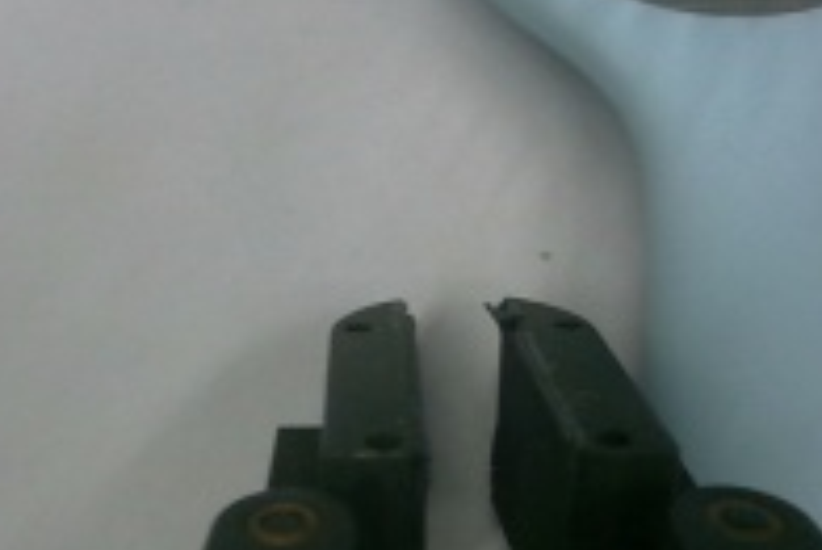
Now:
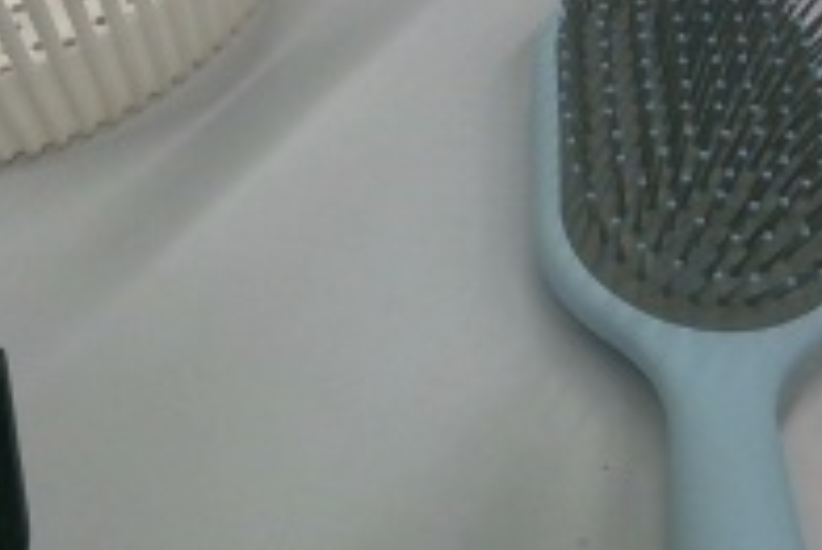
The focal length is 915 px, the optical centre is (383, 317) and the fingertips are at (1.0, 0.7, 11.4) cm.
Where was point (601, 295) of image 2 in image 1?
out of view
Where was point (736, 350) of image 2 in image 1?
[774, 47]
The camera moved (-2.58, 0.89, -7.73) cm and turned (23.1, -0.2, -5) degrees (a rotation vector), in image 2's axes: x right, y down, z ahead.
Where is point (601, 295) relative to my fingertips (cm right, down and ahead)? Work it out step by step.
Match in image 1: out of view, so can't triangulate
Depth by eye: about 18.3 cm
Right of the camera = (x - centre x) * depth / focal length = (601 - 383) * 18.3 / 915 = 4.4 cm
Down from the camera = (y - centre y) * depth / focal length = (295 - 317) * 18.3 / 915 = -0.4 cm
Offset = (right, down, depth) - fingertips = (4.4, -0.4, 18.3) - (1.0, 0.7, 11.4) = (3.4, -1.1, 6.9) cm
Between the fingers? no
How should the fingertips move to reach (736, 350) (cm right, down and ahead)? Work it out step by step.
Match in image 1: (774, 47)
Lens distortion: small
Without the rotation = (774, 47) rotated by (-23.1, 0.2, 5) degrees = (772, 457)
Disparity in y = 457 - 350 = 107 px
Pixels from centre = 457 - 317 = 140 px
Depth = (focal length * move down - pixels from centre * move ahead) / disparity = (915 * 0.89 - 140 * (-7.73)) / 107 = (814.35 - (-1082.2)) / 107 = 1896.55 / 107 = 17.7 cm
Right of the camera = (x - centre x) * depth / focal length = (736 - 383) * 17.7 / 915 = 6.8 cm
Down from the camera = (y - centre y) * depth / focal length = (350 - 317) * 17.7 / 915 = 0.6 cm
Offset = (right, down, depth) - fingertips = (6.8, 0.6, 17.7) - (1.0, 0.7, 11.4) = (5.8, -0.1, 6.3) cm
Between the fingers? no
